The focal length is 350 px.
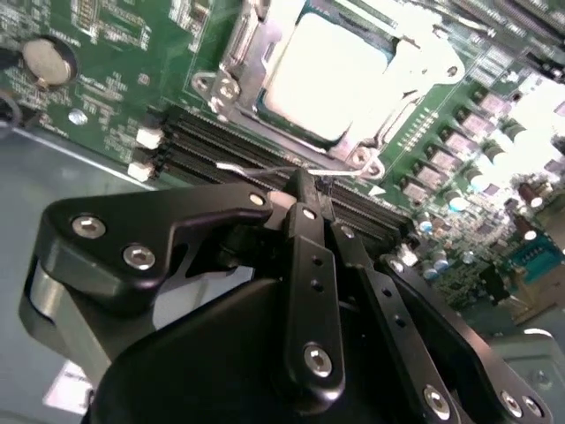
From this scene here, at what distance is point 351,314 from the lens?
9.1 centimetres

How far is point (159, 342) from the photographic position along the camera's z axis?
0.202ft

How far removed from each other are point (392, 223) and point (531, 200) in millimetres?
67

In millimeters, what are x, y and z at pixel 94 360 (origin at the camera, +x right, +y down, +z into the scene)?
(-34, 28, 63)

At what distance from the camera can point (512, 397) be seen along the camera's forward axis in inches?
3.15

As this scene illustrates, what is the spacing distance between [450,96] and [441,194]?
0.05 meters

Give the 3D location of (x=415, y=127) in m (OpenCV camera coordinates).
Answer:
(0.063, -0.039, 0.164)

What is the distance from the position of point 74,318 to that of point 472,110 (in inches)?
6.41

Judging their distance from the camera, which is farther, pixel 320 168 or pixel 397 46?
pixel 320 168

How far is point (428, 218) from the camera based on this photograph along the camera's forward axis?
0.19 m

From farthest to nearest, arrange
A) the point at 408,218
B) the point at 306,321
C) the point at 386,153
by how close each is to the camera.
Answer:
the point at 408,218, the point at 386,153, the point at 306,321

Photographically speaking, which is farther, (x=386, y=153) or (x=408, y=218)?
(x=408, y=218)

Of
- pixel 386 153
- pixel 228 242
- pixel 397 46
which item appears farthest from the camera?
pixel 386 153

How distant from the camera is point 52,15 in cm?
14.9

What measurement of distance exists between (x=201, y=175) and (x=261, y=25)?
0.268 feet

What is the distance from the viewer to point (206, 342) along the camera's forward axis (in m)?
0.07

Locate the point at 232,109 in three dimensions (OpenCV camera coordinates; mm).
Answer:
(-23, -47, 163)

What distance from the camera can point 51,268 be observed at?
6.7cm

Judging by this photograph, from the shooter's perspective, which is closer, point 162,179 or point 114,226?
point 114,226

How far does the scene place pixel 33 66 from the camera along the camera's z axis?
6.19 inches

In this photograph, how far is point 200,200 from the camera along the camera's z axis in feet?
0.32

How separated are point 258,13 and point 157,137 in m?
0.07

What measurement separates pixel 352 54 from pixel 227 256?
0.10 meters
